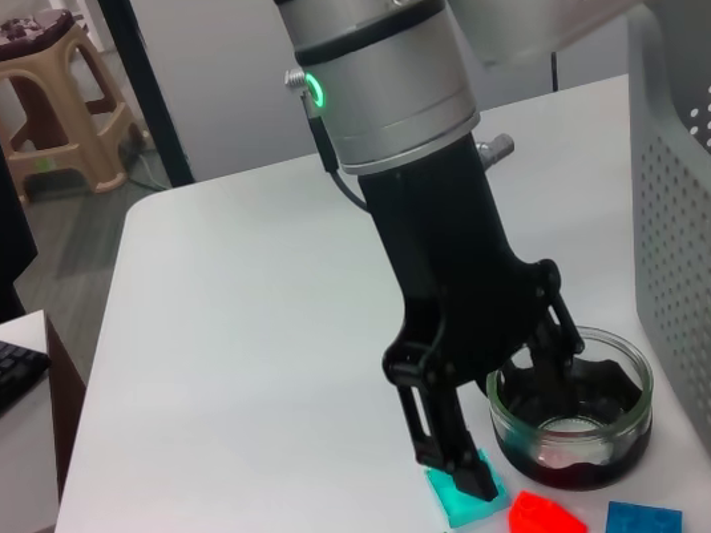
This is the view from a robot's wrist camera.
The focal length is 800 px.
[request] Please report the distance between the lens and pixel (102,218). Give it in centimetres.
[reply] Seen from the camera, pixel (102,218) lies at a depth of 223.0 centimetres.
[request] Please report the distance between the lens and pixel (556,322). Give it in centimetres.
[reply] Seen from the camera, pixel (556,322) lies at a depth of 36.8 centimetres.
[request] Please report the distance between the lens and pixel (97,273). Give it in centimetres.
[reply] Seen from the camera, pixel (97,273) lies at a depth of 201.1 centimetres.
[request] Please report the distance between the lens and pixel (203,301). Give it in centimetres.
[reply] Seen from the camera, pixel (203,301) lies at a depth of 58.4 centimetres.
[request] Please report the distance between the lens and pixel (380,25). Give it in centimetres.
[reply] Seen from the camera, pixel (380,25) lies at a depth of 27.5 centimetres.
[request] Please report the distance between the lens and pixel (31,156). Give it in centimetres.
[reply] Seen from the camera, pixel (31,156) lies at a depth of 231.2 centimetres.
